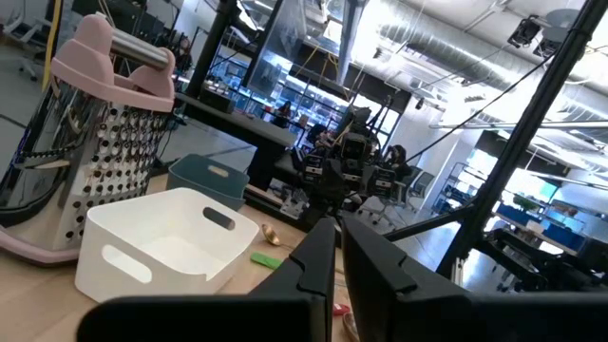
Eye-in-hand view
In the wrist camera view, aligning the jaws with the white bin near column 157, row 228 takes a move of 23 centimeters left and 17 centimeters down.
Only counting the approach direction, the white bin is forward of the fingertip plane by 29 centimeters.
